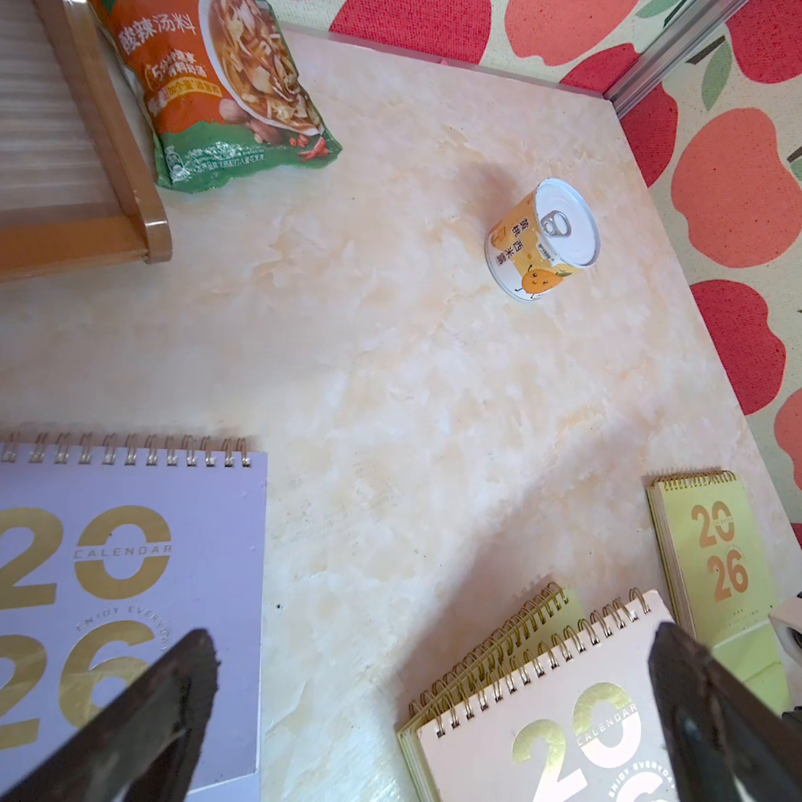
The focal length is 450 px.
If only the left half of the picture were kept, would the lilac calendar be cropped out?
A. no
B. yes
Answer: A
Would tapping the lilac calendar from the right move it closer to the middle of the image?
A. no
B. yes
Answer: A
